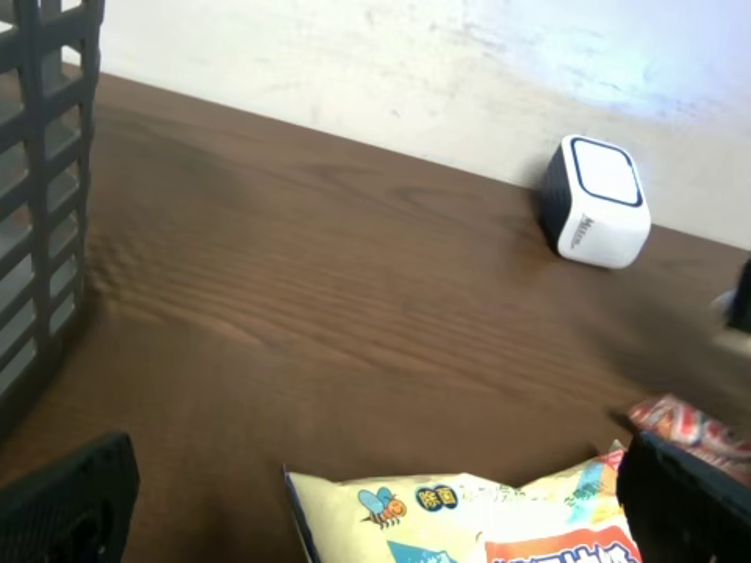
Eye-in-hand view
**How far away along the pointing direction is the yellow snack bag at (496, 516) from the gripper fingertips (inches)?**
approx. 3.0 inches

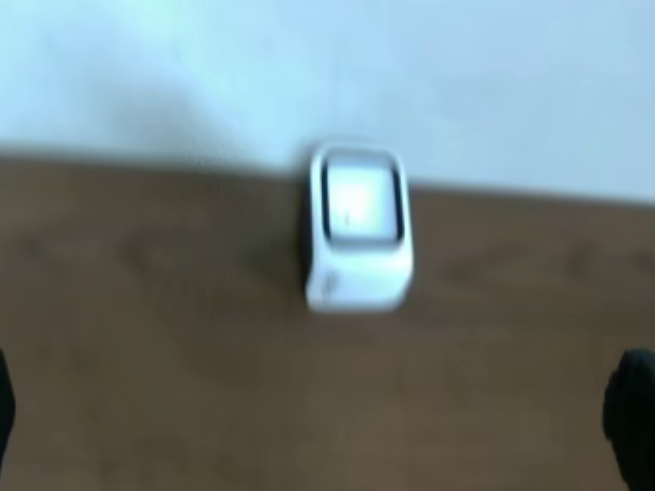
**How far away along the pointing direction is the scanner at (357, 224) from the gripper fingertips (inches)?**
approx. 14.9 inches

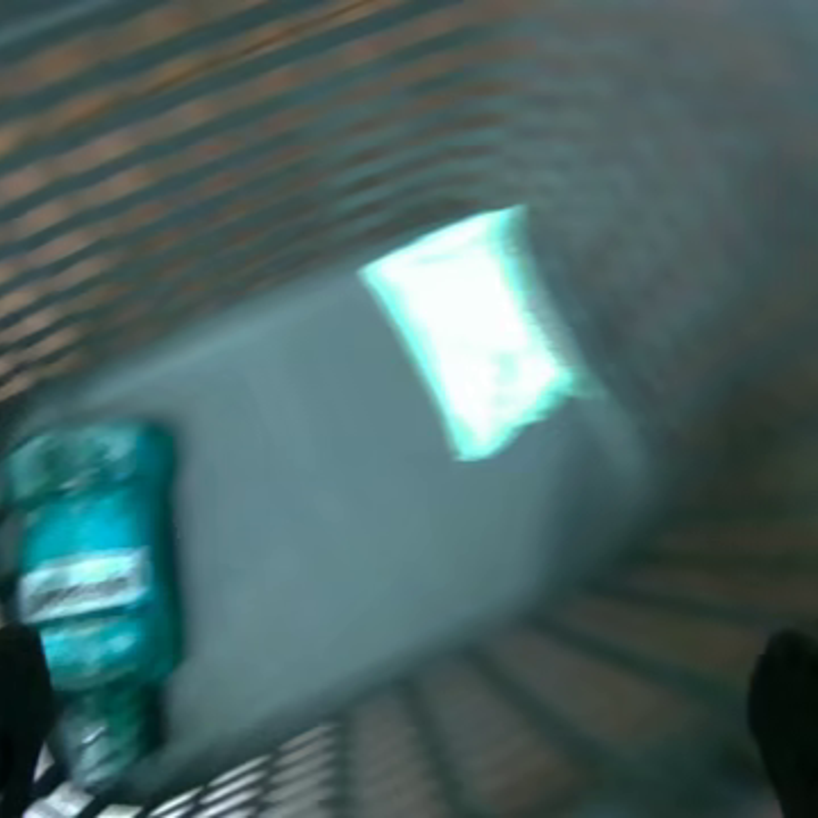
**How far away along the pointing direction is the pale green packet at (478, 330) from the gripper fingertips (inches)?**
approx. 13.4 inches

